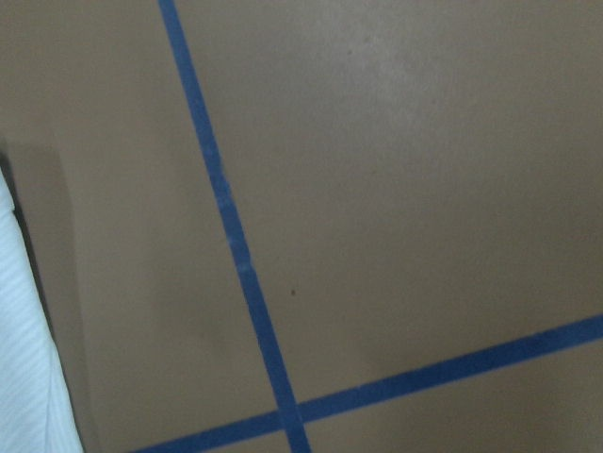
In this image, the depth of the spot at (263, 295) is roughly 229 mm.
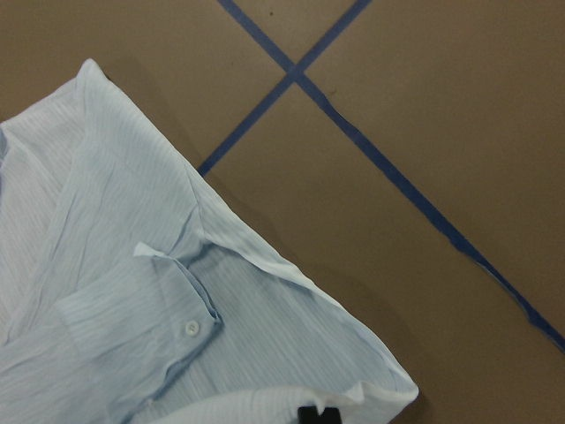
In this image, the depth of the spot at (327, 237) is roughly 326 mm.
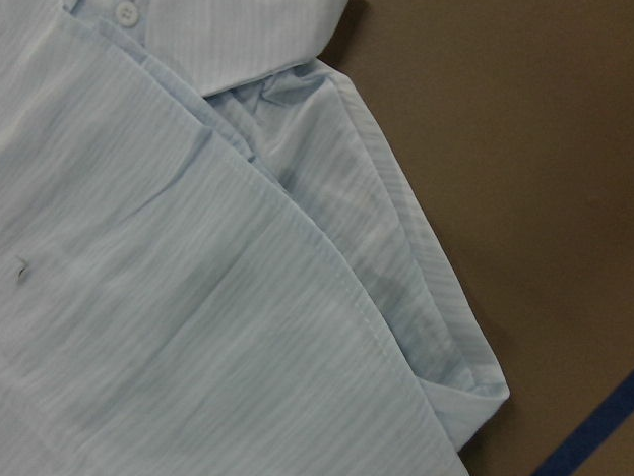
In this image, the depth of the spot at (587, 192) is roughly 180 mm.
